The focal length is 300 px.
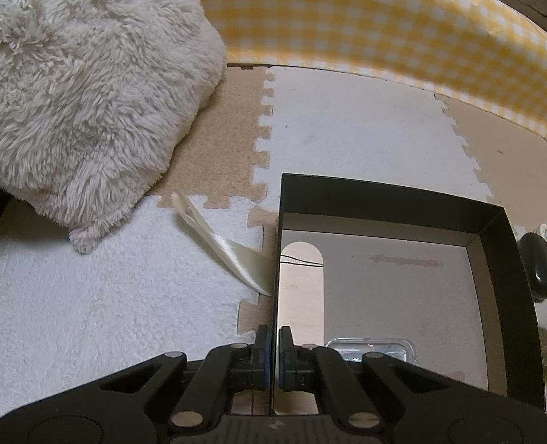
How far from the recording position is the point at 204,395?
64 mm

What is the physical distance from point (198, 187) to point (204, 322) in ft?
0.435

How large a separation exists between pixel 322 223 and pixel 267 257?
5.4cm

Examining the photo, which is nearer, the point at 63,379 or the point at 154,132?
the point at 63,379

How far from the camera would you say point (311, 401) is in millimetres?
161

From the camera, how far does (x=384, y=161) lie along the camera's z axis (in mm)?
316

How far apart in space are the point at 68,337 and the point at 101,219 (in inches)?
4.13

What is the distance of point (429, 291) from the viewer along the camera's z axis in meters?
0.225

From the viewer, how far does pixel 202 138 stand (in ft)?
1.061

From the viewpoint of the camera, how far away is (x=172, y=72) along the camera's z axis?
0.800 ft

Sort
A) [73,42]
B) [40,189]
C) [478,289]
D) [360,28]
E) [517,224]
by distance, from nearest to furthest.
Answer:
[73,42]
[40,189]
[478,289]
[517,224]
[360,28]

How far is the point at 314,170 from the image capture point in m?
0.301

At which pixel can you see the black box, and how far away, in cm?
[493,227], 21.4 cm

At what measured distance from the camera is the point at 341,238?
9.82 inches

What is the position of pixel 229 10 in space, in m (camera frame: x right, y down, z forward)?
(-0.063, -0.313, 0.352)

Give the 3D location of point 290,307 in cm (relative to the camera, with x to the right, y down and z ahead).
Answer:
(1.2, 5.9, 20.0)

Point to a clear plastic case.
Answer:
(372, 349)

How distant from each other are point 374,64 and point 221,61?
252 mm

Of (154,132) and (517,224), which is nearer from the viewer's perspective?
(154,132)
